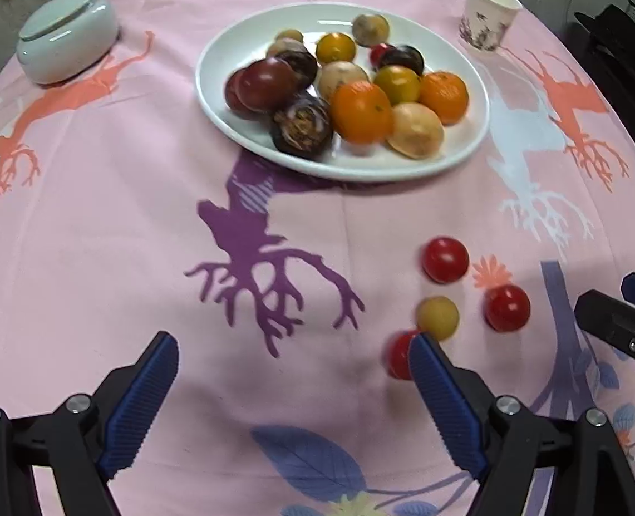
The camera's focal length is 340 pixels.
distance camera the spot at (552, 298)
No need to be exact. 22 centimeters
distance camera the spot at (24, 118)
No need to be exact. 25 centimeters
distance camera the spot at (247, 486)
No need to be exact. 16 centimeters
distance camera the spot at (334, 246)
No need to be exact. 22 centimeters
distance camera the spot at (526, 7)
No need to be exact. 80 centimeters
